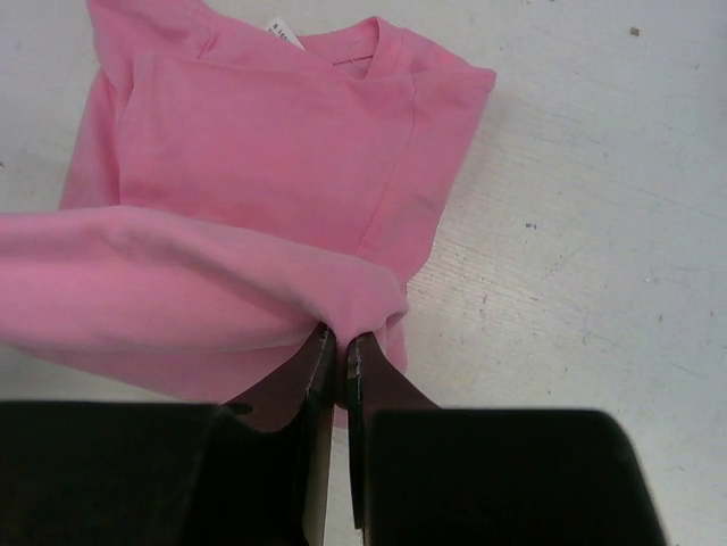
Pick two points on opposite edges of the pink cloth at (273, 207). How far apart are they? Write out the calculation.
Physical span ≈ 23.8 cm
Edge pixels: (77, 144), (427, 257)
Apparent span = √((427 − 77)² + (257 − 144)²) = 368 px
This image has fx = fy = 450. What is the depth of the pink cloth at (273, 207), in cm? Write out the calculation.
Depth = focal length × physical span / apparent span = 450 × 23.8 / 368 = 29.1 cm
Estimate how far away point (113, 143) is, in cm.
28.3
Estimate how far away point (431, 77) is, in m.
0.268
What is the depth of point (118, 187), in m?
0.280
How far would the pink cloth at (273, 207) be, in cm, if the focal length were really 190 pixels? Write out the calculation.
Depth = focal length × physical span / apparent span = 190 × 23.8 / 368 = 12.3 cm
